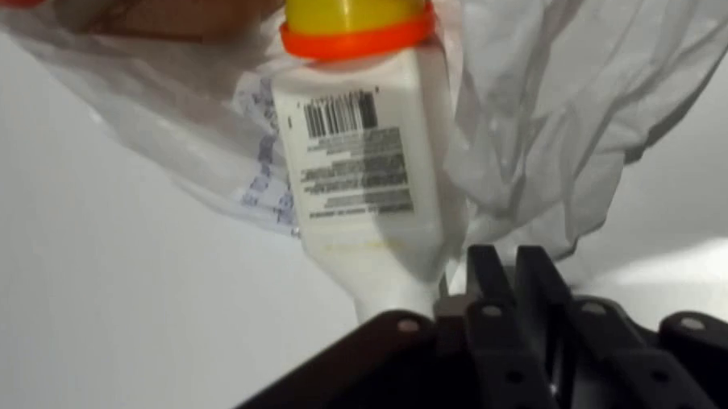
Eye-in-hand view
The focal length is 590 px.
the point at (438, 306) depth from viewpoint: 18.7 centimeters.
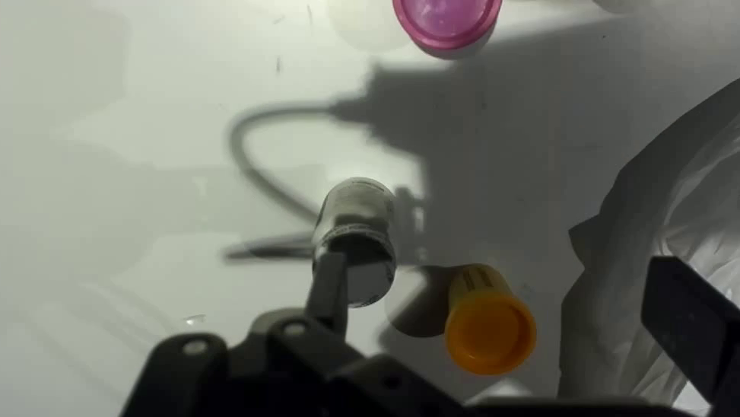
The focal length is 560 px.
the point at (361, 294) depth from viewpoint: 26.9 centimeters.
